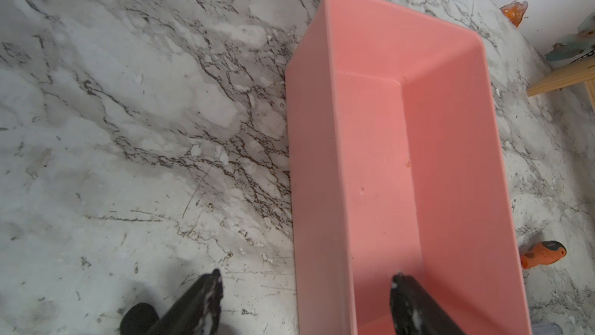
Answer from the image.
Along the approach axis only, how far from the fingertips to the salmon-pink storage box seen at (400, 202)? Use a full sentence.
Along where the gripper points, the separation between its tips and the salmon-pink storage box seen at (400, 202) is 13.9 cm.

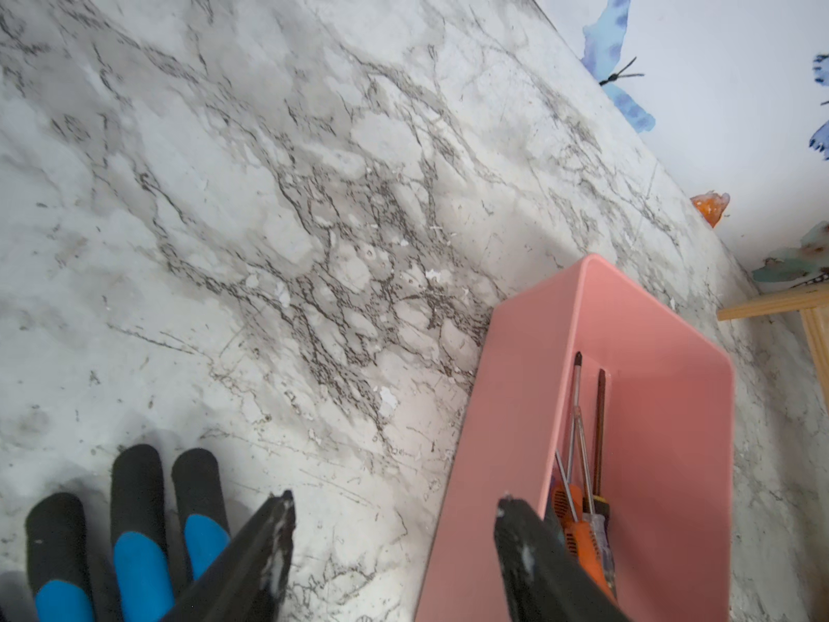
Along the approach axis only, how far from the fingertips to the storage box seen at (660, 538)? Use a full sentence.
Along where the gripper points, the separation between its tips and the storage box seen at (660, 538) is 8.0 cm.

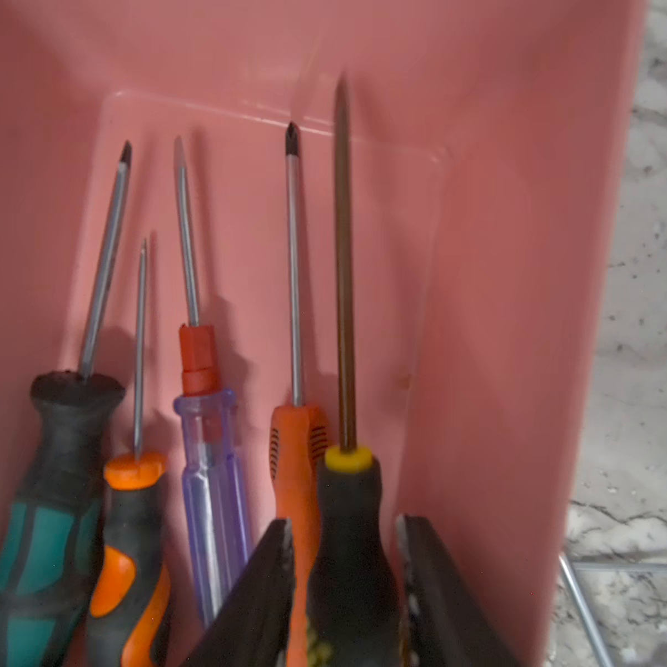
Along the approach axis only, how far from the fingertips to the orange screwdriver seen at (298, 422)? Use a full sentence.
Along where the gripper points, the separation between its tips and the orange screwdriver seen at (298, 422) is 3.3 cm.

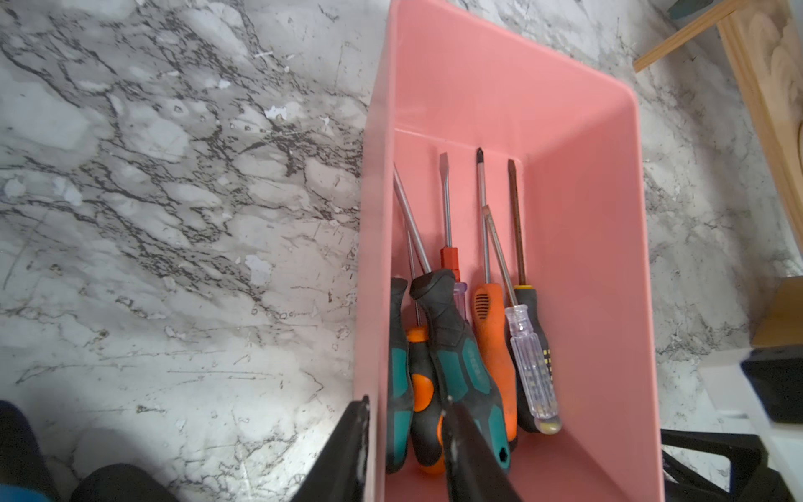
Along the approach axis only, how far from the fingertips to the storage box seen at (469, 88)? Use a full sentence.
Along where the gripper points, the separation between its tips and the storage box seen at (469, 88) is 12.3 cm.

